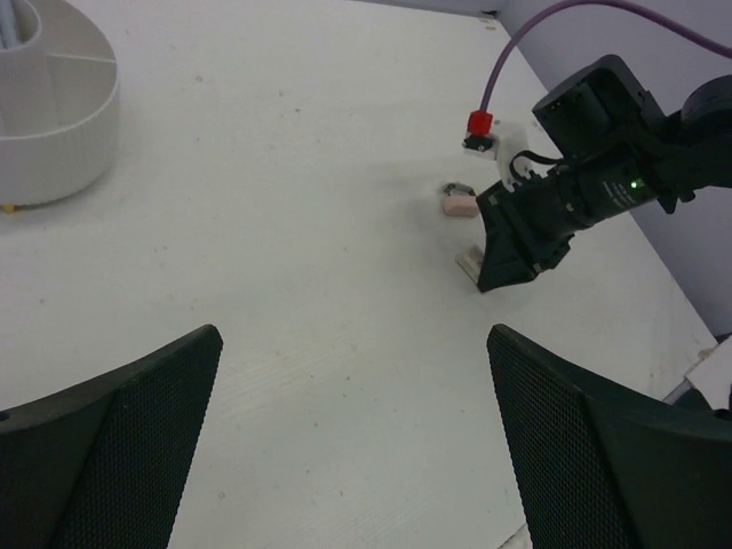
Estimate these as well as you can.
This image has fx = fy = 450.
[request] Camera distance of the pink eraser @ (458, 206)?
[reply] approx. 534 millimeters
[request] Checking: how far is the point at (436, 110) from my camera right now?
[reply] approx. 633 millimeters
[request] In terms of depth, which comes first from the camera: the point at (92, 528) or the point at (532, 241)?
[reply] the point at (92, 528)
